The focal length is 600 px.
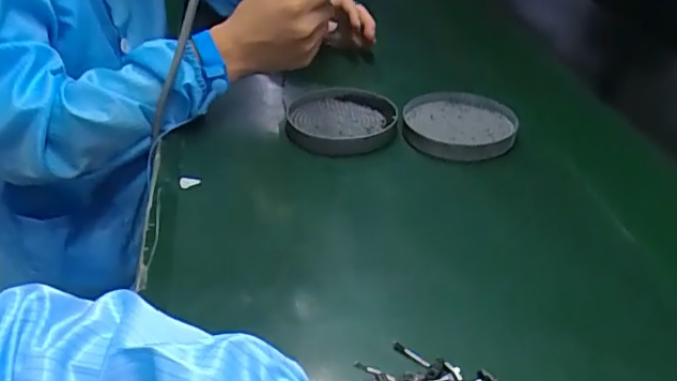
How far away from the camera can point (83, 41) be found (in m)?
0.660

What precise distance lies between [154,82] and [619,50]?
4.988 ft

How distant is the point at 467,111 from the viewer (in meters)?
0.665

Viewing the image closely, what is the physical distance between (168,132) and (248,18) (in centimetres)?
15.0

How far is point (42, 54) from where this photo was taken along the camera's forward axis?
2.018 feet

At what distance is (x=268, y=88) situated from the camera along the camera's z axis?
2.359ft

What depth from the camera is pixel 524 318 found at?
0.441 metres

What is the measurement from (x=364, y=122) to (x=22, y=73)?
34.0cm

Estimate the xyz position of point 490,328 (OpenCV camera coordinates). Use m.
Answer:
(0.111, 0.100, 0.441)

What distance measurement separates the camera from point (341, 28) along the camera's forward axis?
0.836 meters

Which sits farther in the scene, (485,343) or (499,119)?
(499,119)

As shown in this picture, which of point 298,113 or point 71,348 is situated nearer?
point 71,348

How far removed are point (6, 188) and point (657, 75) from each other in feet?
5.566

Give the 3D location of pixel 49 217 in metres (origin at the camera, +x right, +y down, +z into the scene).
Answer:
(-0.347, 0.033, 0.707)

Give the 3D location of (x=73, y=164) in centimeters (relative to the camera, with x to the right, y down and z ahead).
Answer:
(-27.4, -2.7, 61.0)

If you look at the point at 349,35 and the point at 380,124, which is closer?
the point at 380,124

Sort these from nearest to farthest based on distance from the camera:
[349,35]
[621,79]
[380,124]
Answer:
[380,124]
[349,35]
[621,79]

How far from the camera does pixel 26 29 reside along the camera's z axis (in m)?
0.591

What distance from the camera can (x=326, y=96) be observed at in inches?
26.66

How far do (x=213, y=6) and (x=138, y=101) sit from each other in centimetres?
42.1

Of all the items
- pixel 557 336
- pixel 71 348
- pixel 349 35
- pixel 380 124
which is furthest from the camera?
pixel 349 35

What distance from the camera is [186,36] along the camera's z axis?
2.006 ft

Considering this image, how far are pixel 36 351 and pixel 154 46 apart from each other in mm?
412
